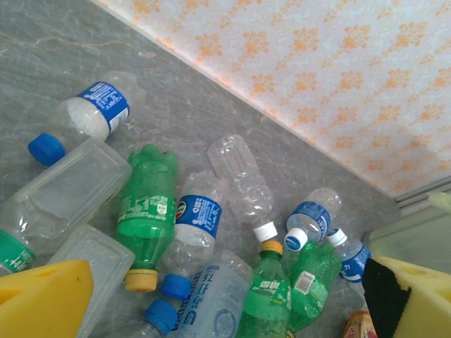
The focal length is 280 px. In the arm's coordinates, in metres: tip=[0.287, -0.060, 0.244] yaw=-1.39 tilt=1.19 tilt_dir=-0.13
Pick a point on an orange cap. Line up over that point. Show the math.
Orange cap: at (139, 279)
Where the gripper would land: (70, 331)
Gap right in the image ≈ 0.040 m
Gap up in the image ≈ 0.042 m
Image right, in the arm's axes = (cos(yaw), sin(yaw)) = (cos(-1.39), sin(-1.39)) = (0.180, -0.984)
Image up, in the arm's axes = (-sin(yaw), cos(yaw)) = (0.984, 0.180)
Move = gap right × image right + gap up × image up = 0.040 × (0.180, -0.984) + 0.042 × (0.984, 0.180) = (0.049, -0.032) m
Target = tip + move = (0.287, -0.060) + (0.049, -0.032) = (0.336, -0.092) m
Length of the move = √(0.049² + (-0.032)²) = 0.059 m
Already lined up (within 0.02 m)? 0.059 ≥ 0.02, so no
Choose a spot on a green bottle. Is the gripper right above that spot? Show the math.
Green bottle: at (146, 221)
Where the gripper would land: (70, 331)
Gap right in the image ≈ 0.030 m
Gap up in the image ≈ 0.094 m
Image right, in the arm's axes = (cos(yaw), sin(yaw)) = (cos(-1.39), sin(-1.39)) = (0.180, -0.984)
Image up, in the arm's axes = (-sin(yaw), cos(yaw)) = (0.984, 0.180)
Move = gap right × image right + gap up × image up = 0.030 × (0.180, -0.984) + 0.094 × (0.984, 0.180) = (0.098, -0.013) m
Target = tip + move = (0.287, -0.060) + (0.098, -0.013) = (0.385, -0.073) m
Length of the move = √(0.098² + (-0.013)²) = 0.099 m
Lined up (within 0.02 m)? 0.099 ≥ 0.02, so no
